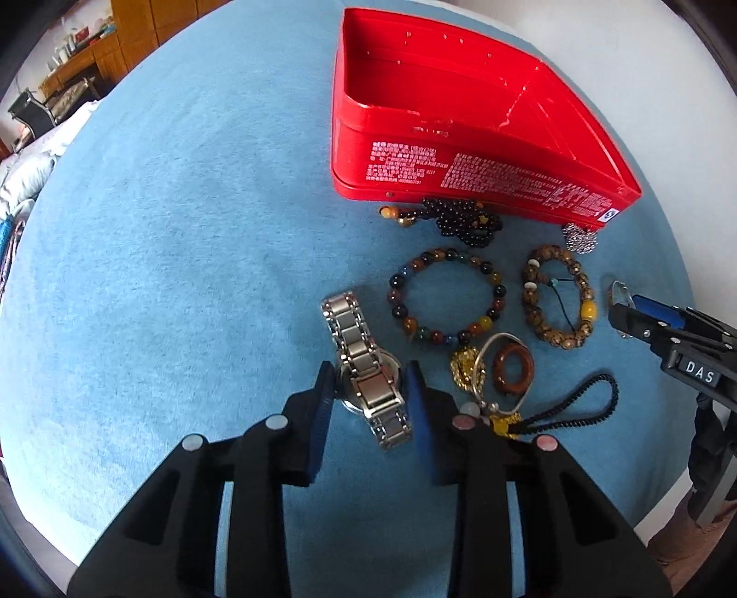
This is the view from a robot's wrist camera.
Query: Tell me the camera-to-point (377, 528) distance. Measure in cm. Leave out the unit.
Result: 10.2
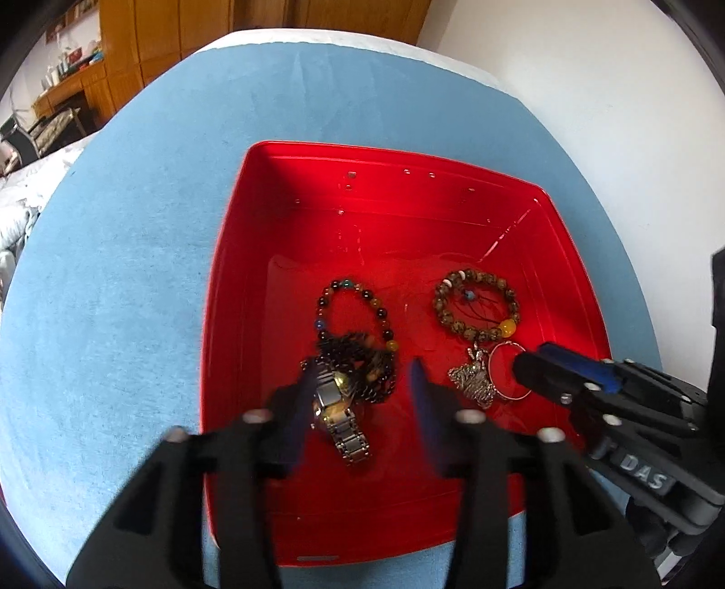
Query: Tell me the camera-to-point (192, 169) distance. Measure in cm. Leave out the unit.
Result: 21.2
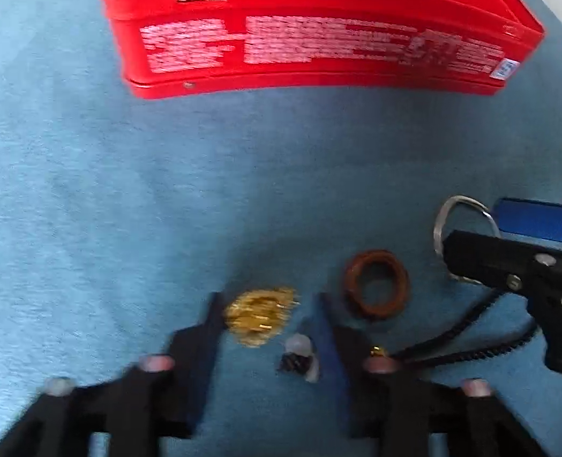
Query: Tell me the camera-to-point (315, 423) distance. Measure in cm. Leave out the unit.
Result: 10.3
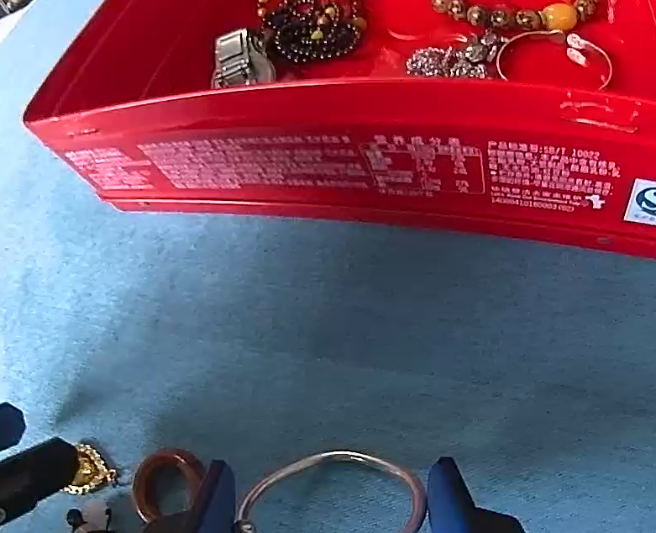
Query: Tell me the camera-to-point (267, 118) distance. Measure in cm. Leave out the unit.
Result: 13.7
